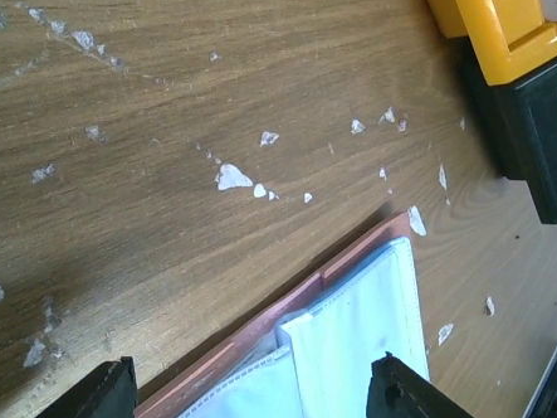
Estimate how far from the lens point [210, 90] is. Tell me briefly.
Point [210, 90] has a depth from the camera of 13.0 cm.
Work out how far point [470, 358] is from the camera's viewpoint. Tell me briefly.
The camera is separated from point [470, 358] by 29.0 cm.
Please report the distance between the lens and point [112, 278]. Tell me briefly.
The range from the camera to point [112, 278] is 11.0 cm.
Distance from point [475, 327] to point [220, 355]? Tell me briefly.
The distance of point [220, 355] from point [475, 327] is about 20.8 cm.
